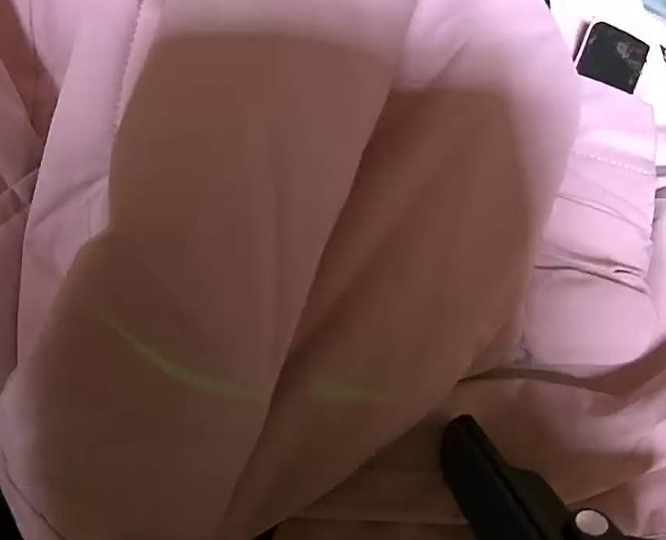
Of pixel [28, 464] and pixel [489, 390], the more remote from the camera is pixel [489, 390].
Depth-wise, pixel [267, 479] exceeds pixel [79, 505] by 2.9 cm.
In camera coordinates, pixel [147, 462] has a depth of 7.0 cm.
